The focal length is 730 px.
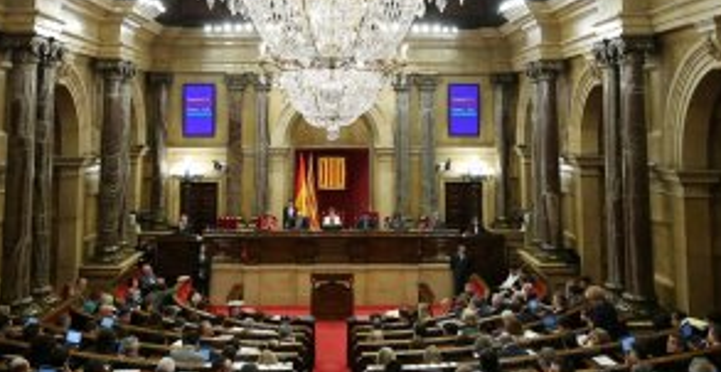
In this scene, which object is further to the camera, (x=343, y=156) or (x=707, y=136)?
(x=343, y=156)

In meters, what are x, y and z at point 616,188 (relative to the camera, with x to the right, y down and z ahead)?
(3.76, 0.00, 10.97)

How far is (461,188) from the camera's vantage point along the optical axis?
745 inches

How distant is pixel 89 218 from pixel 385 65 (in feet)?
26.1

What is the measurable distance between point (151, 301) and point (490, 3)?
10936mm

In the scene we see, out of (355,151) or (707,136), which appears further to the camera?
(355,151)

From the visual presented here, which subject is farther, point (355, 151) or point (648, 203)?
point (355, 151)

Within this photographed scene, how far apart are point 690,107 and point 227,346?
666cm

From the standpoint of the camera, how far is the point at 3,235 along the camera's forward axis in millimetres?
10459

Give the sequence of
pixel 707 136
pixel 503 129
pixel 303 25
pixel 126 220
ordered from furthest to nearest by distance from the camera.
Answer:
1. pixel 503 129
2. pixel 126 220
3. pixel 707 136
4. pixel 303 25

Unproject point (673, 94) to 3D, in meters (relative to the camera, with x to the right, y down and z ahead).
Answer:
(4.28, -1.27, 10.08)

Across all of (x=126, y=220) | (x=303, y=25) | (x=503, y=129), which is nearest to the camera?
(x=303, y=25)

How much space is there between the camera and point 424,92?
18.2 meters

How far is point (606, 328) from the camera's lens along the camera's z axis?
913 cm

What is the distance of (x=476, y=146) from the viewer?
1870cm

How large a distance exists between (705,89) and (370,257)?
25.1 feet

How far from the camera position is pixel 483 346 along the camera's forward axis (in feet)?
26.3

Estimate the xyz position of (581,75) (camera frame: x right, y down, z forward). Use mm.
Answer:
(3951, -2003, 13064)

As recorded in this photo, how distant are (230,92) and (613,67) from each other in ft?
33.2

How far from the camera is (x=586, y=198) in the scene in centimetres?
1319

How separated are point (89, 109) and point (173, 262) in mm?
4185

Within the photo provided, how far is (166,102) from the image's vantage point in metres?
17.6

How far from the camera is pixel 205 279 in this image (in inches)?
617
